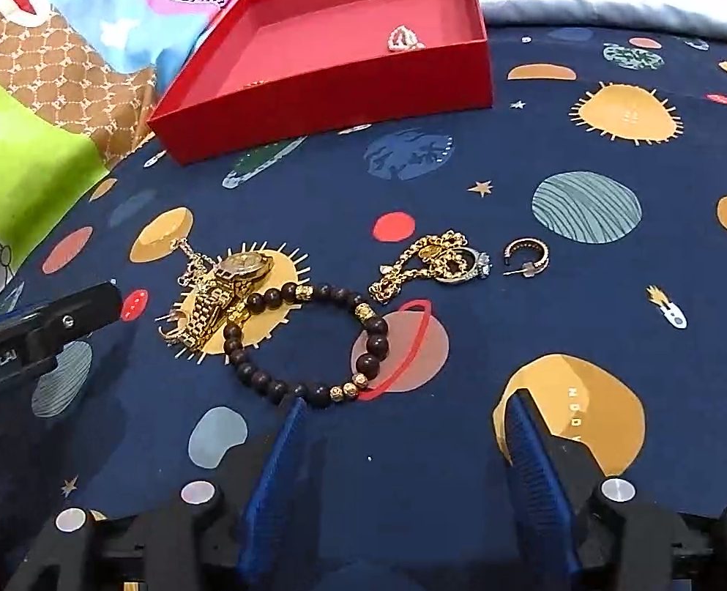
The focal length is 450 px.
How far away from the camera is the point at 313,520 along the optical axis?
0.125 m

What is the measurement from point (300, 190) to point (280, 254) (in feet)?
0.162

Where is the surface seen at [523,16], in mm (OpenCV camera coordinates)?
(146, -266, 352)

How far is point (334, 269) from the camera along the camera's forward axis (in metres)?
0.196

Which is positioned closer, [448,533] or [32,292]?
[448,533]

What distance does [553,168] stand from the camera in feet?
0.664

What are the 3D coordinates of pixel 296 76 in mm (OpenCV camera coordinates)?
(-43, -132, 251)

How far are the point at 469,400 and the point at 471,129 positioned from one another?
0.557 feet

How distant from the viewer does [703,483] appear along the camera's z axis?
9.5 centimetres

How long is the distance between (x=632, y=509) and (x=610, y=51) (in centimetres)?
36.0

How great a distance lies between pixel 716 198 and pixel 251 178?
260 millimetres

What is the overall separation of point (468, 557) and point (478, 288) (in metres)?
0.098

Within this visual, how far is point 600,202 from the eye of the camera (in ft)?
0.583

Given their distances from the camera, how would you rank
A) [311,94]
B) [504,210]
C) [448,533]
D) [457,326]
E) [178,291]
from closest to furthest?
[448,533] < [457,326] < [504,210] < [178,291] < [311,94]

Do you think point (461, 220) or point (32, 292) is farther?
point (32, 292)

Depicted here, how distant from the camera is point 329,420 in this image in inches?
5.79

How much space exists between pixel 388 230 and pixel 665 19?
0.367m

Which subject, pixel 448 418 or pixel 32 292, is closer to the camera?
pixel 448 418

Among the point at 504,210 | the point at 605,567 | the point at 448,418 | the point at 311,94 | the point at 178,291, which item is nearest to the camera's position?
the point at 605,567

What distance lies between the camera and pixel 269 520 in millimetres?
81

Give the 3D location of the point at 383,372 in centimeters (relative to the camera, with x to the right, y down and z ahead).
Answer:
(0.7, 2.6, 15.5)

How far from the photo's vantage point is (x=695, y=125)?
20.0 centimetres

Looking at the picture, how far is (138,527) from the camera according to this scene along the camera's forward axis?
7.2cm
